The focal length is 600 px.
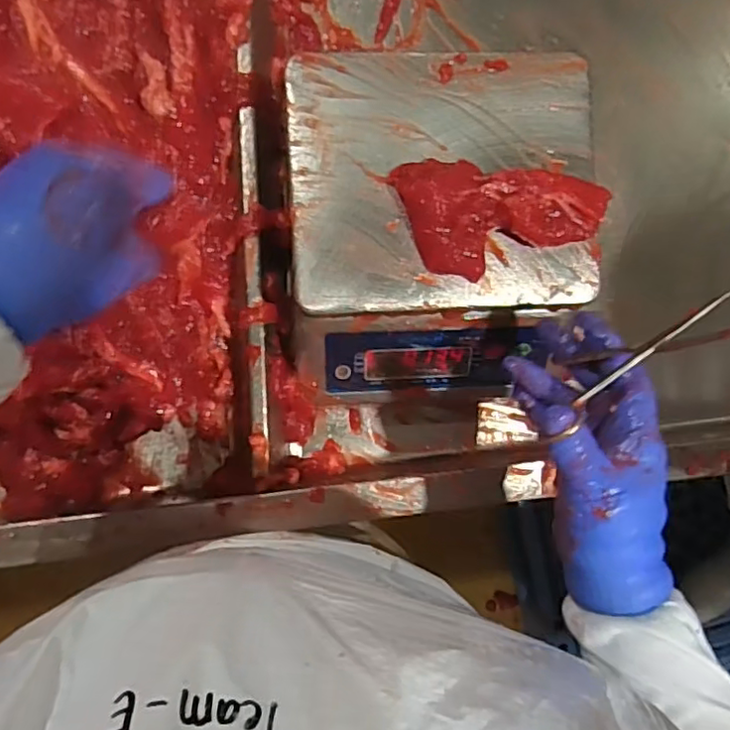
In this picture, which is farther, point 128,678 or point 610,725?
point 610,725

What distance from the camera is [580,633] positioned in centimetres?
36.9

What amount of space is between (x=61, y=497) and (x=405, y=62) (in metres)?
0.445

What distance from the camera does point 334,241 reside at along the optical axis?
0.423 metres

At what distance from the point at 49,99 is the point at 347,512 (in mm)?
406

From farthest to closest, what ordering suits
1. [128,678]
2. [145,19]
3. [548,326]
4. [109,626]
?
[145,19] > [548,326] > [109,626] > [128,678]

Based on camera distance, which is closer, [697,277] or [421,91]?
[421,91]

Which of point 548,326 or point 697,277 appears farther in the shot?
point 697,277

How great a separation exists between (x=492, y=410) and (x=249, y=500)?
0.766ft

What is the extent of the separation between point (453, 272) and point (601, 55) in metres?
0.322

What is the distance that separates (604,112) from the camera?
1.883 feet

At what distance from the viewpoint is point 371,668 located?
21.2cm

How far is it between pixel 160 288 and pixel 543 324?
0.318 m

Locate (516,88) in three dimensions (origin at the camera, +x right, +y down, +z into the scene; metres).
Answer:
(0.112, -0.204, 0.439)

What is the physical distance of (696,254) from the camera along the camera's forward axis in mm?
572

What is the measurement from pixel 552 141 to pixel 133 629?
41.2 centimetres

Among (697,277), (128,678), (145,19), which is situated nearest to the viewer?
(128,678)

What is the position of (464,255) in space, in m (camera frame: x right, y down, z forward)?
(0.070, -0.077, 0.420)

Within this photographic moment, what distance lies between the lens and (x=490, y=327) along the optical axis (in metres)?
0.467

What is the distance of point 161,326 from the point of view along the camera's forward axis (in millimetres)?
518

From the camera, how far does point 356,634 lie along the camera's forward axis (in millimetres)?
232

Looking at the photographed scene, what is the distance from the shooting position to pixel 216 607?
22.0 centimetres

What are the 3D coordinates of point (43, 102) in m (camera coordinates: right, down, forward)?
(-0.251, -0.204, 0.464)
